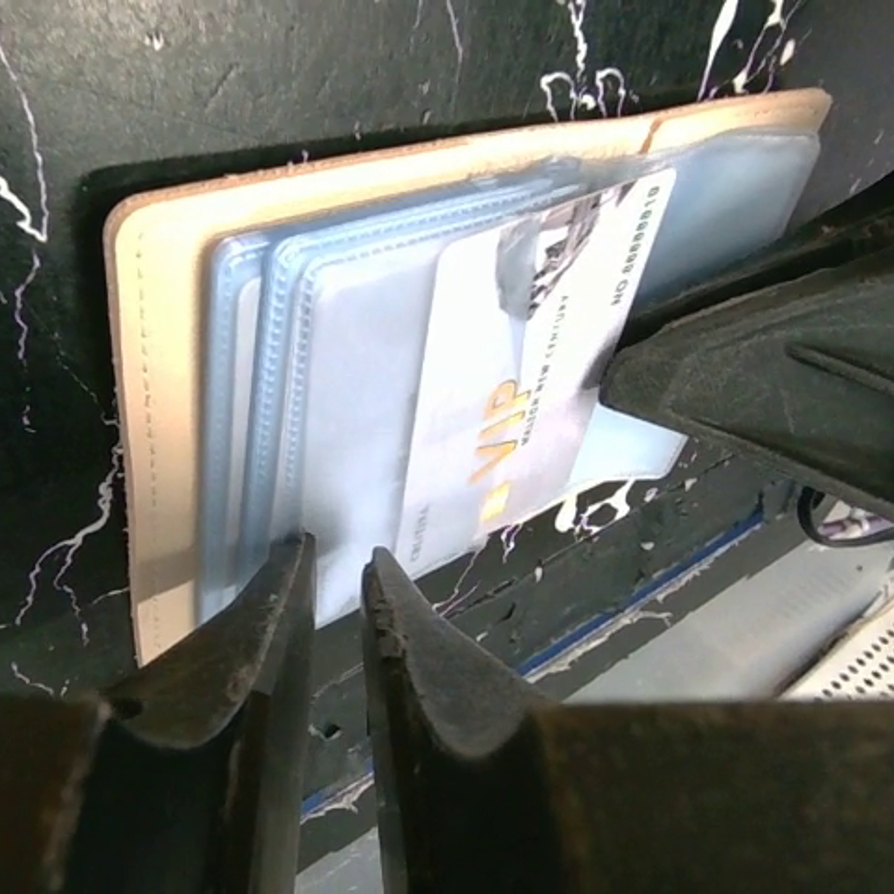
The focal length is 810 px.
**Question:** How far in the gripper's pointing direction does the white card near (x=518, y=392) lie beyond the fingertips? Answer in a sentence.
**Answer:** The forward offset of the white card near (x=518, y=392) from the gripper's fingertips along the tool axis is 3.1 cm.

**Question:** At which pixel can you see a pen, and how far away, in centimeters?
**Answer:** I can't see the pen here.

